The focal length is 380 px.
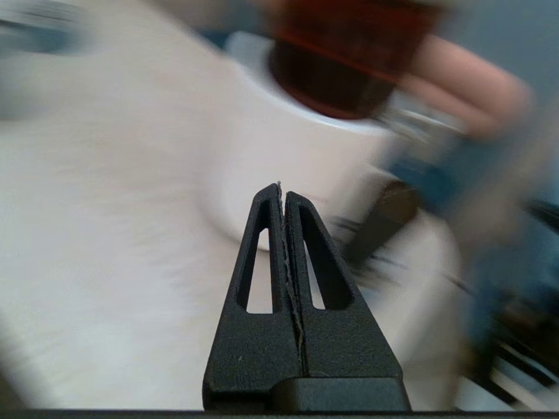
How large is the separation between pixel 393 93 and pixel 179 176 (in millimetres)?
367

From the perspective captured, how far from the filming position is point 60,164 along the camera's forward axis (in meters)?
0.564

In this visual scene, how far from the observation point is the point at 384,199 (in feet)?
1.568

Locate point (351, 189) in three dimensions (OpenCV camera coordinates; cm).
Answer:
(8.3, -2.3, 46.1)

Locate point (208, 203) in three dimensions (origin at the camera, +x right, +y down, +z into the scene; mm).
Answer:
(-115, -9, 601)

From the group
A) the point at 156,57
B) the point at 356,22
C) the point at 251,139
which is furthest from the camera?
the point at 156,57

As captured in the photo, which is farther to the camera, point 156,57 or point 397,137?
point 156,57

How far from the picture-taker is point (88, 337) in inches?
16.18

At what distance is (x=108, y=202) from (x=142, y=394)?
28.2cm

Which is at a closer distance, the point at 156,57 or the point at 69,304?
the point at 69,304

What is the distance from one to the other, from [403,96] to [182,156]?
38.8cm

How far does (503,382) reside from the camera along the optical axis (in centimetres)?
59.7

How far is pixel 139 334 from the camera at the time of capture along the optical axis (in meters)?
0.431

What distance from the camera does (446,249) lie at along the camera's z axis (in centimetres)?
66.9

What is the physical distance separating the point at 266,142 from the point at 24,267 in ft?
1.092

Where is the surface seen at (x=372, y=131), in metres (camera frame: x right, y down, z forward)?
(0.094, -0.080, 0.403)

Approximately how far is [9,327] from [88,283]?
9.4 cm

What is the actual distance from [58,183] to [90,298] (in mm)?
204

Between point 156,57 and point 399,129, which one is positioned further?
point 156,57

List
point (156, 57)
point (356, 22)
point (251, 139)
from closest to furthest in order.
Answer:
point (356, 22)
point (251, 139)
point (156, 57)

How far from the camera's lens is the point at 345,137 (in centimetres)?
39.6

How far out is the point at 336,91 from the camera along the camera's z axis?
38.7 centimetres

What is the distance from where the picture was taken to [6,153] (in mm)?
549
